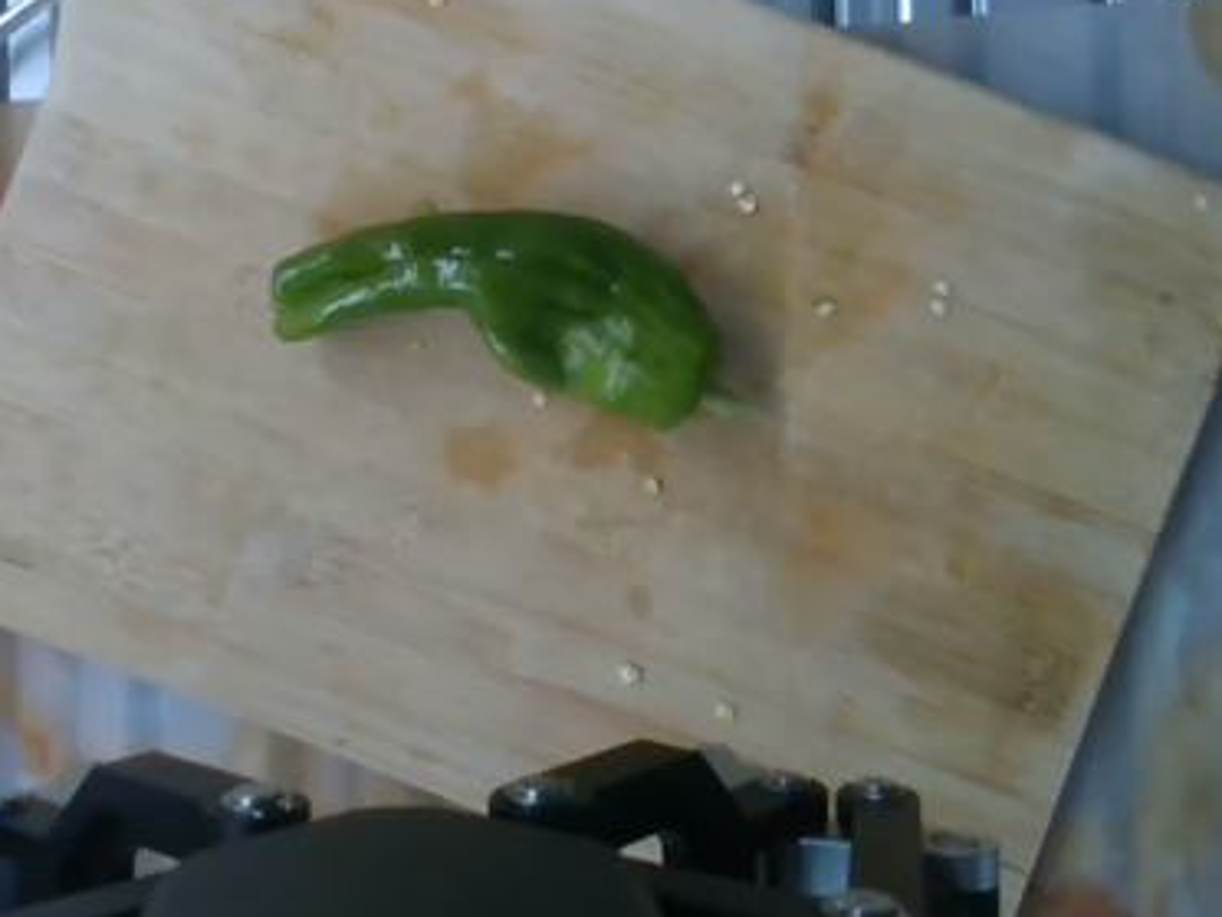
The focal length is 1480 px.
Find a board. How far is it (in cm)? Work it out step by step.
Location: (369, 547)
Opposite edges: (19, 174), (1128, 602)
Size in the image = sqrt((1128 - 19)**2 + (602 - 174)**2) = 1189 px
True size ~ 32.9 cm
Distance = focal length * true size / size in the image = 1480 * 32.9 / 1189 = 41.0 cm
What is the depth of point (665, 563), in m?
0.411
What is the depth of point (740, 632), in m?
0.412
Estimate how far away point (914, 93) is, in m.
0.411
